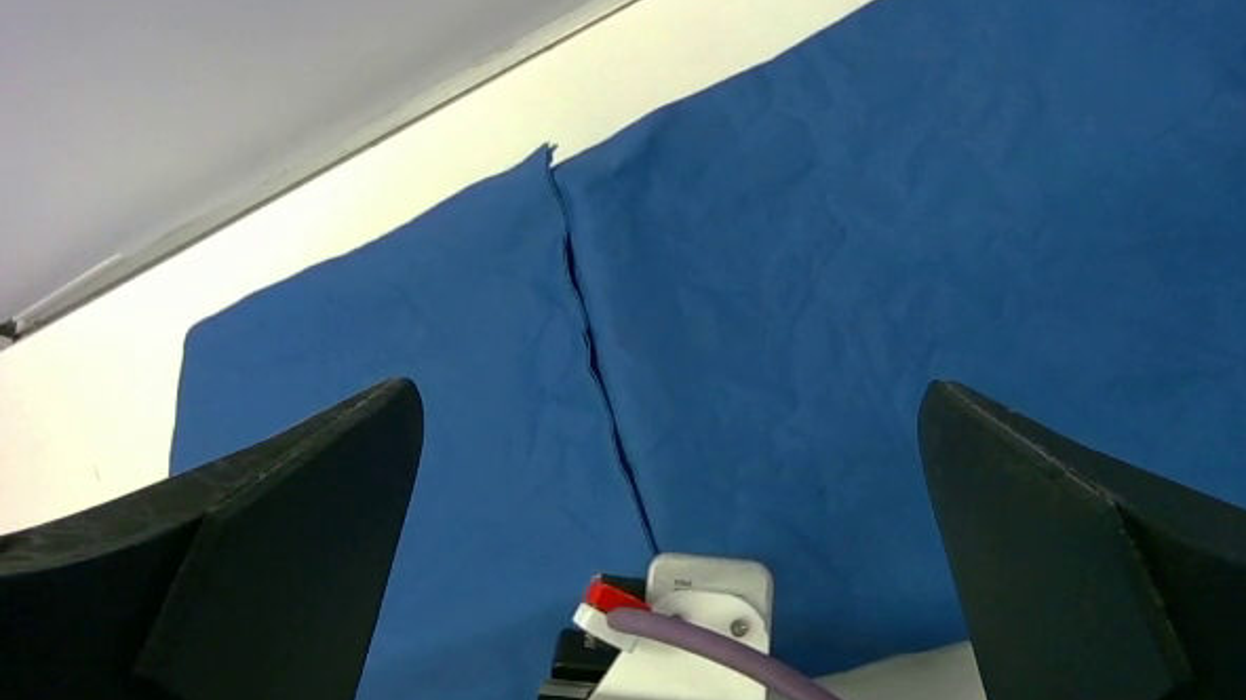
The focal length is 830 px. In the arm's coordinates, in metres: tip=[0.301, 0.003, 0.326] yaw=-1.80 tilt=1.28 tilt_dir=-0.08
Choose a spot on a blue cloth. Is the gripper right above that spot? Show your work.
Blue cloth: pixel (460, 304)
Where the gripper would land: (945, 527)
Error right in the image ≈ -0.271 m
Error up in the image ≈ 0.142 m
Image right, in the arm's axes = (cos(yaw), sin(yaw)) = (cos(-1.80), sin(-1.80)) = (-0.227, -0.974)
Image up, in the arm's axes = (-sin(yaw), cos(yaw)) = (0.974, -0.227)
Move = error right × image right + error up × image up = -0.271 × (-0.227, -0.974) + 0.142 × (0.974, -0.227) = (0.200, 0.232) m
Target = tip + move = (0.301, 0.003) + (0.200, 0.232) = (0.501, 0.235) m
Length of the move = √(0.200² + 0.232²) = 0.306 m
Lined up (within 0.02 m)? 0.306 ≥ 0.02, so no
